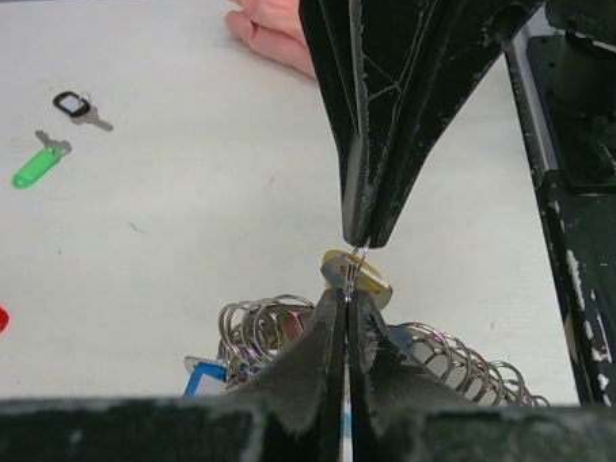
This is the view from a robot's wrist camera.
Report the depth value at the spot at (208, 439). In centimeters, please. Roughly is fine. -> 4 cm
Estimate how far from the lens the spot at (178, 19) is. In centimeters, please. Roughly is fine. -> 61 cm
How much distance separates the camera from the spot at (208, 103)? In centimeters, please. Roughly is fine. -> 51 cm
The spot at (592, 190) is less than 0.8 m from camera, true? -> yes
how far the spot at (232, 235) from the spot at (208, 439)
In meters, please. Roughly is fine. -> 0.37 m
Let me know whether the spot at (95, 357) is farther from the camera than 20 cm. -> yes
